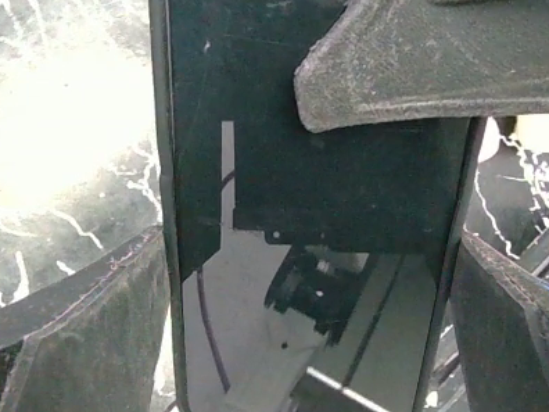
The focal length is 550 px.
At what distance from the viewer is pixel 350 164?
12.7 centimetres

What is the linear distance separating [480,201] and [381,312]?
0.324m

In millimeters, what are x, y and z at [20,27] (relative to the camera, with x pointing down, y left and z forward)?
(-104, 147, 319)

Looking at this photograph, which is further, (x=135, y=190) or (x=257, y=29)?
(x=135, y=190)

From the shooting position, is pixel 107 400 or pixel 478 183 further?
pixel 478 183

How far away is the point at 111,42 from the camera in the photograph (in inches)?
13.22

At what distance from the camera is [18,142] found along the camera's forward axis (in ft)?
1.051

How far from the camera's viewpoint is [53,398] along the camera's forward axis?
0.082 meters

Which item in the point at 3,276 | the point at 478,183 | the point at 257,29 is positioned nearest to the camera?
the point at 257,29

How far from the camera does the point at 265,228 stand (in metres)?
0.136

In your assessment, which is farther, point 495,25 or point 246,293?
point 246,293

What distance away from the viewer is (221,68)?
0.392 ft

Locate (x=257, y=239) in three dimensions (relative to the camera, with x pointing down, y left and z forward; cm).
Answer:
(0.8, 0.4, 13.8)

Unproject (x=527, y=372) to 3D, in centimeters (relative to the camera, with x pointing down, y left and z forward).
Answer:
(2.8, -4.3, 9.0)

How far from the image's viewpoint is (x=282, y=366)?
0.513 ft

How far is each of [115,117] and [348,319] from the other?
0.786ft

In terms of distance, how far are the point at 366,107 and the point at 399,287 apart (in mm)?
54

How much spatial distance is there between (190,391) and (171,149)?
7.5 cm

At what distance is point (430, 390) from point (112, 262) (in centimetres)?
37.1

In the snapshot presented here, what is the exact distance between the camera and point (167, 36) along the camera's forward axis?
0.117 meters

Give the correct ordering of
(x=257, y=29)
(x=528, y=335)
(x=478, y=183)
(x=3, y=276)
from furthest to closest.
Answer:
1. (x=478, y=183)
2. (x=3, y=276)
3. (x=257, y=29)
4. (x=528, y=335)

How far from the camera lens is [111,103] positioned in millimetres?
337

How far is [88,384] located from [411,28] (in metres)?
0.086
